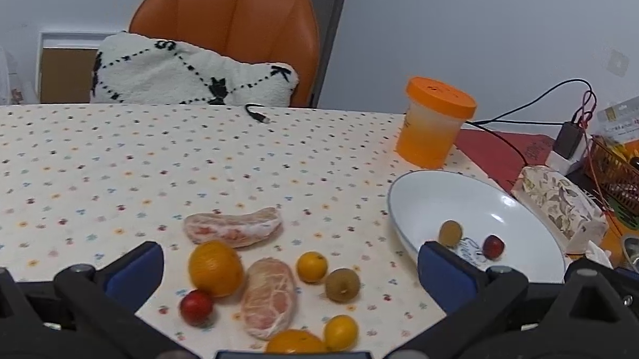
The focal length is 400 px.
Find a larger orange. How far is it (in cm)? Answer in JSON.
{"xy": [215, 267], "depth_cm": 25.4}
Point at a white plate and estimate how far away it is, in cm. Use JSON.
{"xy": [425, 200], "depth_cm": 41.8}
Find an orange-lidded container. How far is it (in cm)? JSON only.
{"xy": [440, 109], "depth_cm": 48.5}
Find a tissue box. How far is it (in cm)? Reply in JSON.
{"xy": [565, 209], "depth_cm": 41.6}
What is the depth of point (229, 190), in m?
0.391
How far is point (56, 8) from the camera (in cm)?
135.9
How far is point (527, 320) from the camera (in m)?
0.083
